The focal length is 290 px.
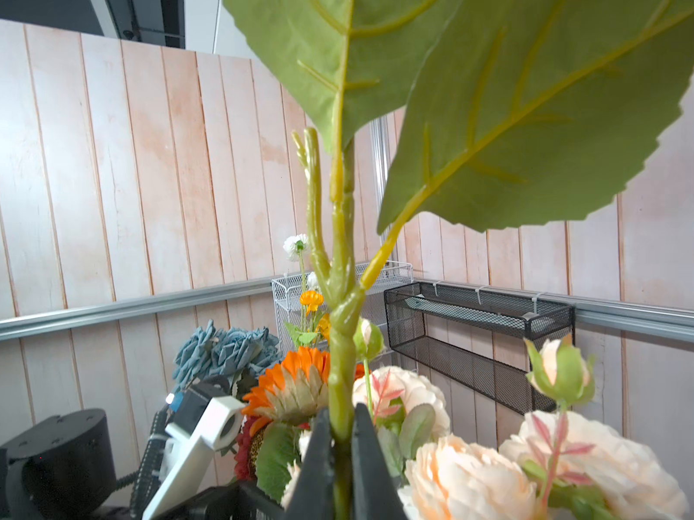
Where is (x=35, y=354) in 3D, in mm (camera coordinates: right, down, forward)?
(-564, 161, 509)

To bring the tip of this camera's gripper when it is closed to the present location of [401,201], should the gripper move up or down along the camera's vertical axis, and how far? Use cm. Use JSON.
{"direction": "up", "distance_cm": 6.4}

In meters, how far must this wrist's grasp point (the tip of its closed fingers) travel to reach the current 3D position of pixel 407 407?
0.13

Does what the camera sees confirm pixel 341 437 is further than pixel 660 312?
No

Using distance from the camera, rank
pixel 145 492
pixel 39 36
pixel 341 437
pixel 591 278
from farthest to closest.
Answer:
1. pixel 39 36
2. pixel 591 278
3. pixel 145 492
4. pixel 341 437

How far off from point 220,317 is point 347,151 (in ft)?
2.17

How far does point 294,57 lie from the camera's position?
7.7 cm

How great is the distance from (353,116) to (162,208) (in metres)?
0.66

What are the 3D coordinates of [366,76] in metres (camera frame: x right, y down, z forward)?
(0.005, -0.045, 0.075)

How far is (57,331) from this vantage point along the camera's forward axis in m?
0.52

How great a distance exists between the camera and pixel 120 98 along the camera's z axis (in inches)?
22.22

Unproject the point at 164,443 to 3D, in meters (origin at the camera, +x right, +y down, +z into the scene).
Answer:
(-0.150, 0.141, 0.236)

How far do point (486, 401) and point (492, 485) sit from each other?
0.59 m

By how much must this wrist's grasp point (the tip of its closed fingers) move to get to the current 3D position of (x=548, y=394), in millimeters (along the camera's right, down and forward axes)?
(114, 21, 69)

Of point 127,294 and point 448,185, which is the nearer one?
point 448,185

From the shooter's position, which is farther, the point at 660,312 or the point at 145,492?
the point at 660,312

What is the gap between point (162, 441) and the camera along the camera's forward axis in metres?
0.24

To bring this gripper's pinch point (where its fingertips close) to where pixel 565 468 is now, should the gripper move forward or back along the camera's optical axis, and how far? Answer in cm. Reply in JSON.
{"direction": "forward", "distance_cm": 5.1}

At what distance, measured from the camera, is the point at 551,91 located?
7.1cm

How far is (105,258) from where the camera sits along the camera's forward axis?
558mm

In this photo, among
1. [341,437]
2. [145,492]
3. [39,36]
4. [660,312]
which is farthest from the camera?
[39,36]

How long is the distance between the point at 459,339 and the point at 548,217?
2.191ft

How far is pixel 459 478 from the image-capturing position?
145 mm

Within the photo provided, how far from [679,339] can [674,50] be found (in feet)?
1.47

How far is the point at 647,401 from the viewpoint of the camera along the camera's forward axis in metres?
0.42

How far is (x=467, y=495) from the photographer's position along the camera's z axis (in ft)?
0.45

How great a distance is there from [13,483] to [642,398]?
27.14 inches
